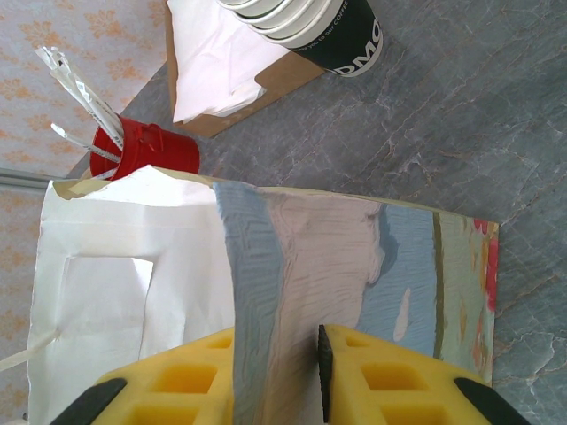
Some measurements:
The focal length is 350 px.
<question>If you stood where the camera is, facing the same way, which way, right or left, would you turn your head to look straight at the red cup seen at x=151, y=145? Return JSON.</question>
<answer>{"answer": "left"}</answer>
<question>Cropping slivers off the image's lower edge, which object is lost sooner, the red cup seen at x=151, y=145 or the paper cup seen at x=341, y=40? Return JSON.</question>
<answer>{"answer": "the red cup"}</answer>
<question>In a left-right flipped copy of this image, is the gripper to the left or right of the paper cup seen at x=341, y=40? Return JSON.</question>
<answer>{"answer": "right"}</answer>
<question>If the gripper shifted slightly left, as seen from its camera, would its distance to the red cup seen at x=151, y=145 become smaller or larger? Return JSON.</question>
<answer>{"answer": "smaller"}</answer>
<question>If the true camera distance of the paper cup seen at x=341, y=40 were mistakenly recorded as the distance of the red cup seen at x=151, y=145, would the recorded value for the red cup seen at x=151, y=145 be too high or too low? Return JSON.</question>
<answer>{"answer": "too low"}</answer>
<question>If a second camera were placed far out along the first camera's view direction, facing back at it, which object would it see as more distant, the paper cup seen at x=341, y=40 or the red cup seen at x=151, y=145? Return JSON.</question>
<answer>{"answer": "the paper cup"}</answer>
